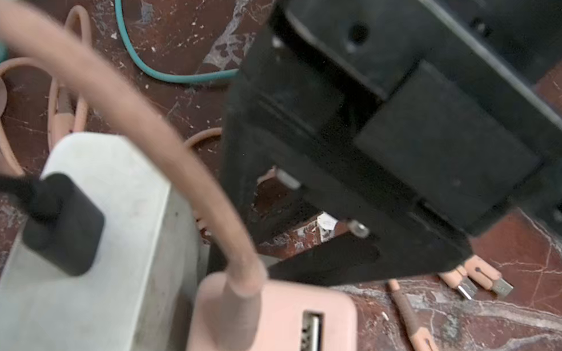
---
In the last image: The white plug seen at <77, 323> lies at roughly 73 millimeters from the camera.
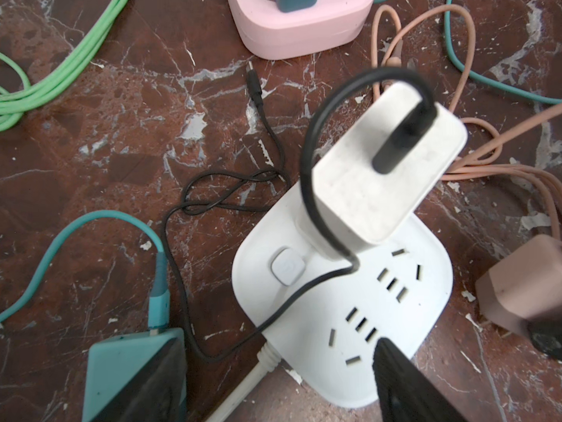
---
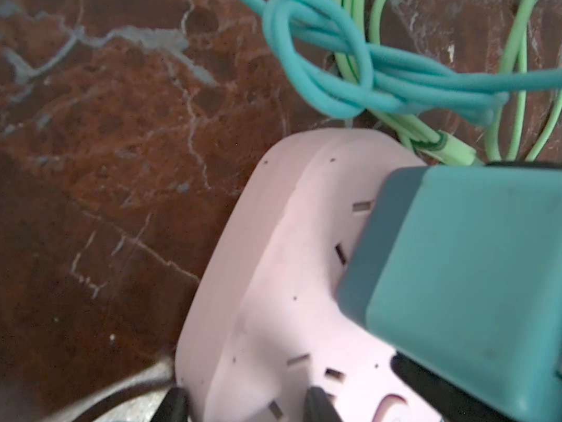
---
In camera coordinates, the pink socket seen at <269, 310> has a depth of 87 millimeters.
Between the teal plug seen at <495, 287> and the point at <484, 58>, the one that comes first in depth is the teal plug seen at <495, 287>.
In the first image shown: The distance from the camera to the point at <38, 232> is 68 millimeters.
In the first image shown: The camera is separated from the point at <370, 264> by 102 millimeters.
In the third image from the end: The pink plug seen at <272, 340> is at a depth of 87 millimeters.
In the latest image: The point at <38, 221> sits 83 millimeters from the camera.
